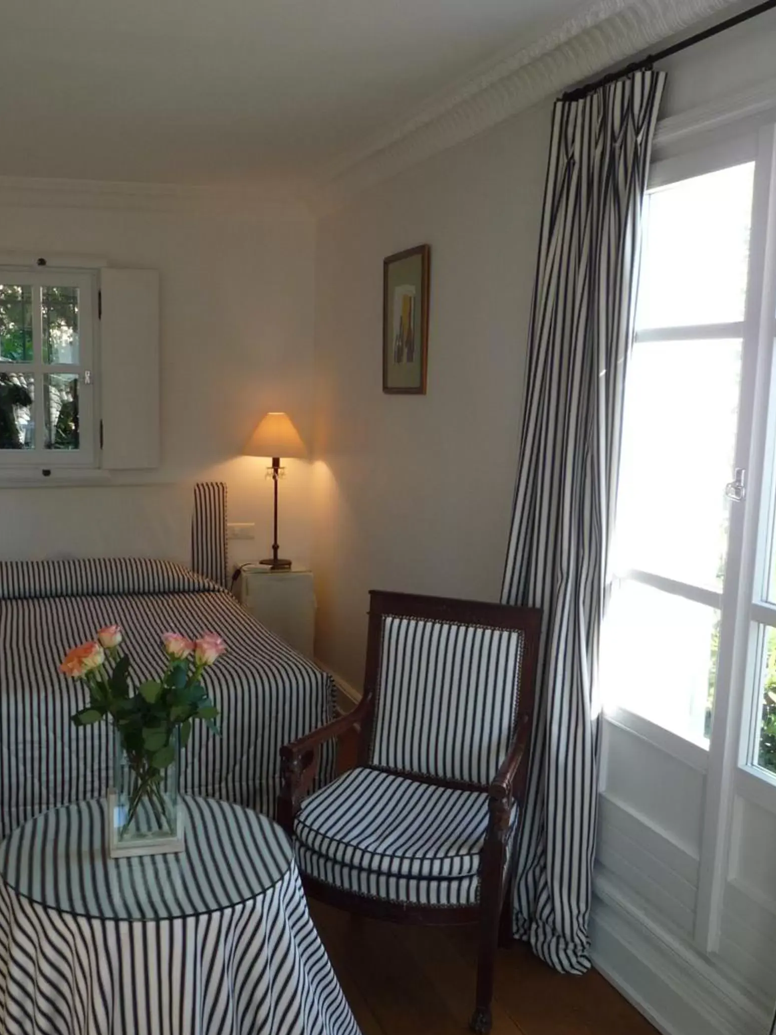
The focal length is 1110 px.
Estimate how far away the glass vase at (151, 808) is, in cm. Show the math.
Edge pixels: (122, 750), (122, 858)
True size ~ 21.8 cm
Size in pixels = 858 - 750 = 108 px
Depth = focal length * true size / size in pixels = 1110 * 21.8 / 108 = 224.1 cm
